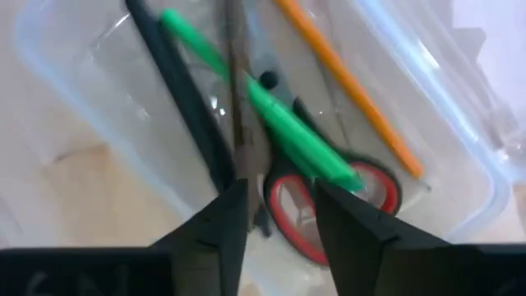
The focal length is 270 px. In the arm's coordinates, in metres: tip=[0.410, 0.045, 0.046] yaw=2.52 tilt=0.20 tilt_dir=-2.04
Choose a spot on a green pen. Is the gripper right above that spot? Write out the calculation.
Green pen: pixel (320, 163)
Spot straight below the gripper: (283, 171)
Gap right in the image ≈ 0.017 m
Gap up in the image ≈ 0.007 m
Image right, in the arm's axes = (cos(yaw), sin(yaw)) = (cos(2.52), sin(2.52)) = (-0.813, 0.582)
Image up, in the arm's axes = (-sin(yaw), cos(yaw)) = (-0.582, -0.813)
Move = gap right × image right + gap up × image up = 0.017 × (-0.813, 0.582) + 0.007 × (-0.582, -0.813) = (-0.018, 0.004) m
Target = tip + move = (0.410, 0.045) + (-0.018, 0.004) = (0.392, 0.049) m
Distance to move = √((-0.018)² + 0.004²) = 0.018 m
Lined up (within 0.02 m)? 0.018 < 0.02, so yes
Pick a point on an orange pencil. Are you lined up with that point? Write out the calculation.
Orange pencil: pixel (375, 119)
Spot straight below the gripper: (283, 171)
Gap right in the image ≈ 0.051 m
Gap up in the image ≈ 0.028 m
Image right, in the arm's axes = (cos(yaw), sin(yaw)) = (cos(2.52), sin(2.52)) = (-0.813, 0.582)
Image up, in the arm's axes = (-sin(yaw), cos(yaw)) = (-0.582, -0.813)
Move = gap right × image right + gap up × image up = 0.051 × (-0.813, 0.582) + 0.028 × (-0.582, -0.813) = (-0.058, 0.007) m
Target = tip + move = (0.410, 0.045) + (-0.058, 0.007) = (0.352, 0.052) m
Distance to move = √((-0.058)² + 0.007²) = 0.058 m
Lined up (within 0.02 m)? 0.058 ≥ 0.02, so no
